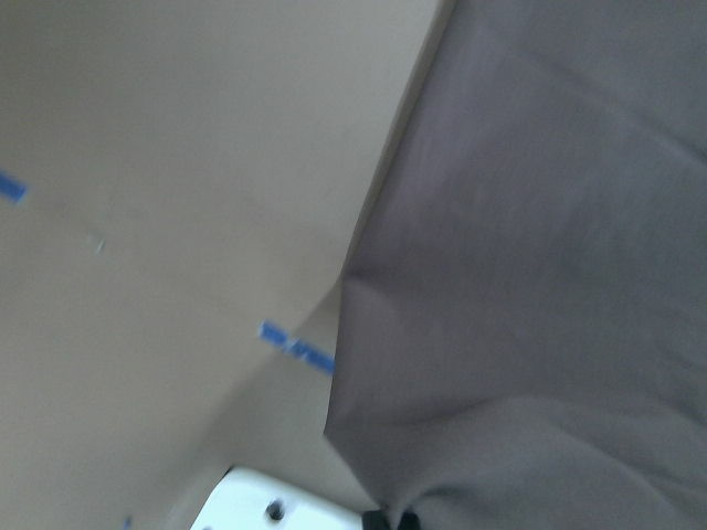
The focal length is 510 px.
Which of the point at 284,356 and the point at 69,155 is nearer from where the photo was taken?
the point at 69,155

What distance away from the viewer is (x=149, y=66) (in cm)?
28.4

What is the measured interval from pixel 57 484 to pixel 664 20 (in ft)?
1.646

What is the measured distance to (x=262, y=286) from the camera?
318 mm

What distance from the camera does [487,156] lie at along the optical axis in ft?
1.127

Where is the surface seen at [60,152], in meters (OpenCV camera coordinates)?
(-0.160, -0.063, 0.280)

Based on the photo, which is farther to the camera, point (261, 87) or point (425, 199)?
point (425, 199)

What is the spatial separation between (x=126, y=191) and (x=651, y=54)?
0.361 m

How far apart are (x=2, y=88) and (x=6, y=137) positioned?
2.5cm

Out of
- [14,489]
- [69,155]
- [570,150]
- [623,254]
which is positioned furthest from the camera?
[623,254]

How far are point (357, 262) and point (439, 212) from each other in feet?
0.212

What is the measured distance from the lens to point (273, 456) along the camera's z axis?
0.338 m

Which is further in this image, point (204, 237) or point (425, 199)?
point (425, 199)

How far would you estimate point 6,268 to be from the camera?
0.923ft

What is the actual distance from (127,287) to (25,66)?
0.421 feet

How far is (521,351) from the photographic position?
329 mm

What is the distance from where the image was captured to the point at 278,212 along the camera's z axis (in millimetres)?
314

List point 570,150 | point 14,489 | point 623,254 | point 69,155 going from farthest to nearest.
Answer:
point 623,254
point 570,150
point 14,489
point 69,155

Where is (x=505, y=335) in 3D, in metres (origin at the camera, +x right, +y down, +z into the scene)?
(0.097, 0.043, 0.330)

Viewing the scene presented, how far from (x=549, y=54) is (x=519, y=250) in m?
0.132

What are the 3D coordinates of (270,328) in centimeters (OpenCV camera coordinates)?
(-5.3, 3.8, 32.3)

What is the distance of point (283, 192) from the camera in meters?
0.313

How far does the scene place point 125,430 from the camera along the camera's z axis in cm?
31.2
